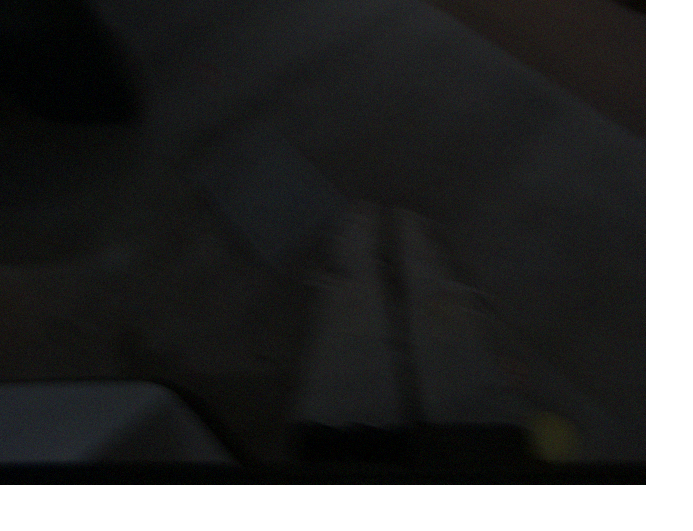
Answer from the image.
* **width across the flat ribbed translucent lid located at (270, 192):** 185 mm.
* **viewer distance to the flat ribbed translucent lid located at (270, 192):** 818 mm.
